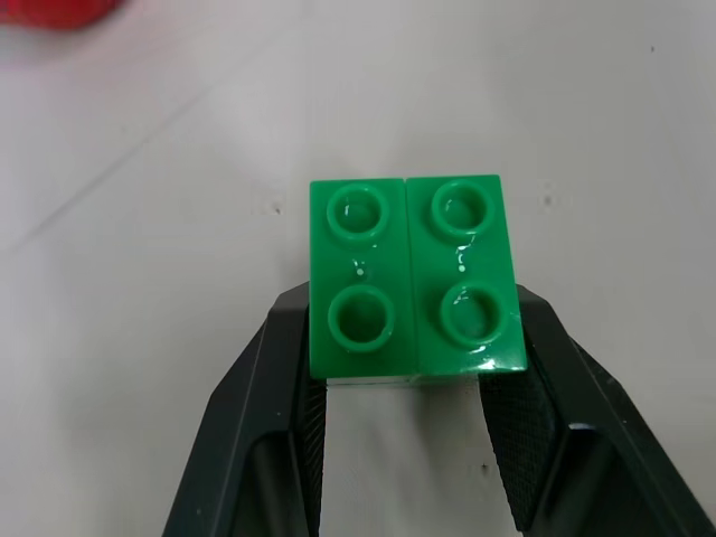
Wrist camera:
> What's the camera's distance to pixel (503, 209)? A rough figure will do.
Looks like 8 cm.
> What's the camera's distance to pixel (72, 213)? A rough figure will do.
Looks like 14 cm.
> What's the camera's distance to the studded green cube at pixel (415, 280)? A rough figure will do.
Looks like 7 cm.
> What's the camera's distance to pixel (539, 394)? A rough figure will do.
Looks like 7 cm.
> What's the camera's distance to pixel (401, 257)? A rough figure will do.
Looks like 7 cm.
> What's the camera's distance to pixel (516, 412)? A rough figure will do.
Looks like 8 cm.
